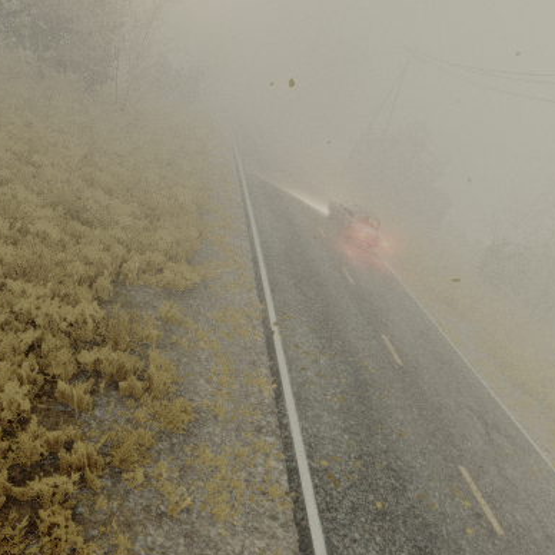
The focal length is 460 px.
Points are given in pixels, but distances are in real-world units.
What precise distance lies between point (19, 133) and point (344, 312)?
1128 centimetres

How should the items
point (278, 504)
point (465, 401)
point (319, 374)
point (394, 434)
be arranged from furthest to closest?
point (465, 401) → point (319, 374) → point (394, 434) → point (278, 504)

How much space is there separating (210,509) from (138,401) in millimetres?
2046

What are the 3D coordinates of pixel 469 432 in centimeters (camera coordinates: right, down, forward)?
(431, 356, 1044)

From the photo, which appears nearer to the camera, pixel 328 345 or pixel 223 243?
pixel 328 345

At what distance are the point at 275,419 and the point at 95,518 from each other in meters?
3.75

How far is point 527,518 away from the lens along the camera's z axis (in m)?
8.36

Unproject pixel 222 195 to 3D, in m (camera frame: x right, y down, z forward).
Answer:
(-2.46, -3.42, 20.28)

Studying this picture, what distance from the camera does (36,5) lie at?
23.5m

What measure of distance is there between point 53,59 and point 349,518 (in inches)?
927

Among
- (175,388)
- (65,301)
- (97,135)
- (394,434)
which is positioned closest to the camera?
(175,388)

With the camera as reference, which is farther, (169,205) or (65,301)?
(169,205)

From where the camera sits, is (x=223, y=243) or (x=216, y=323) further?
(x=223, y=243)

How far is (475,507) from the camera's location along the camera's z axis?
25.9 ft

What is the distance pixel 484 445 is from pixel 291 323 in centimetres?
508

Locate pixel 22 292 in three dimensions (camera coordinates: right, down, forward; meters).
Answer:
(-4.24, 0.26, 7.24)

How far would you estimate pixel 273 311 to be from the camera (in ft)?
38.2

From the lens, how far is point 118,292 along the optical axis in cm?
933

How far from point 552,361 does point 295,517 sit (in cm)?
1881

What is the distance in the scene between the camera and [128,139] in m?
21.3
